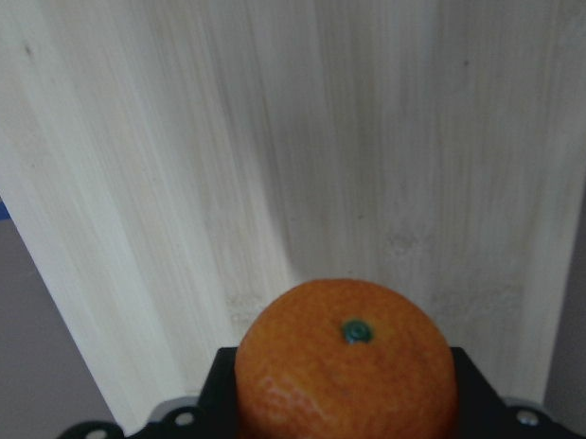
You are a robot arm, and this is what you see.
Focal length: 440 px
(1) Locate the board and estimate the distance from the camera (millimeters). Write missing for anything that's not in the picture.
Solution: column 321, row 135, 166 mm
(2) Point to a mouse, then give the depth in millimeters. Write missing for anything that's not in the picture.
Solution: missing
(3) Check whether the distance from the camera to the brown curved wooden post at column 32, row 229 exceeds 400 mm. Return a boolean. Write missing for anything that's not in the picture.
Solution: missing
